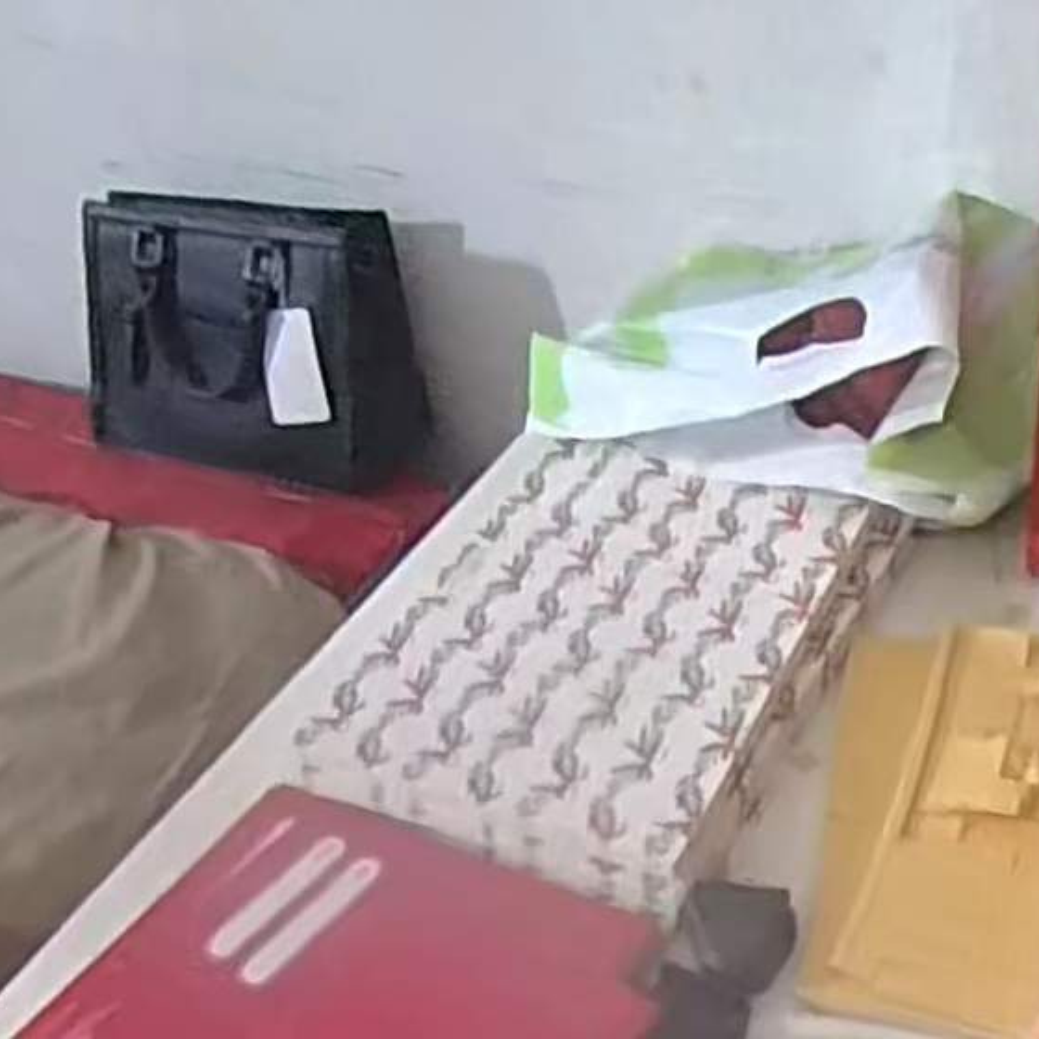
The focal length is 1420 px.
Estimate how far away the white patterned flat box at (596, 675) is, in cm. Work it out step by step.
Opposite edges: (287, 777), (908, 523)
Actual size ≈ 29.8 cm
Size in the image = sqrt((908 - 287)^2 + (777 - 523)^2) = 671 px
Depth = focal length * actual size / size in the image = 1420 * 29.8 / 671 = 63.1 cm
